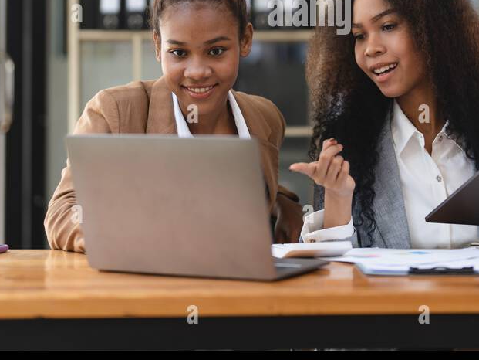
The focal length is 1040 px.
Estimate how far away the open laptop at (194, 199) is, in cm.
147.0
